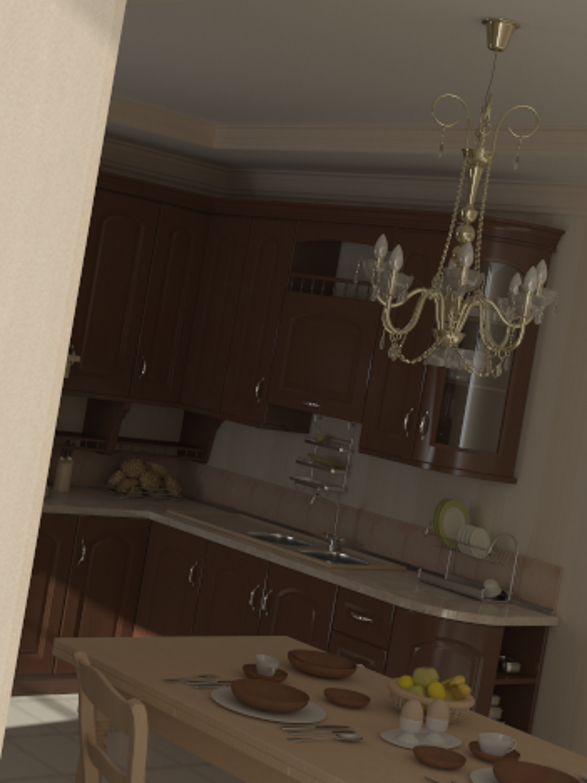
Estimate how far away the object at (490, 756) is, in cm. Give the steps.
Edges: (468, 746), (520, 755)
True size ~ 13.1 cm
Apparent size = sqrt((520 - 468)**2 + (755 - 746)**2) = 53 px
Focal length ~ 1480 px
Distance from the camera = focal length * true size / apparent size = 1480 * 13.1 / 53 = 365.8 cm
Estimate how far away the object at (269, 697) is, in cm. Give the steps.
Edges: (232, 692), (309, 700)
True size ~ 19.8 cm
Apparent size = sqrt((309 - 232)**2 + (700 - 692)**2) = 77 px
Distance from the camera = focal length * true size / apparent size = 1480 * 19.8 / 77 = 380.6 cm
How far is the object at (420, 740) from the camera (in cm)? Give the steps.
Edges: (379, 736), (461, 742)
True size ~ 20.7 cm
Apparent size = sqrt((461 - 379)**2 + (742 - 736)**2) = 82 px
Distance from the camera = focal length * true size / apparent size = 1480 * 20.7 / 82 = 373.6 cm
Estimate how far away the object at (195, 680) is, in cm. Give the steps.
Edges: (163, 680), (220, 680)
True size ~ 15.3 cm
Apparent size = 220 - 163 = 57 px
Distance from the camera = focal length * true size / apparent size = 1480 * 15.3 / 57 = 397.3 cm
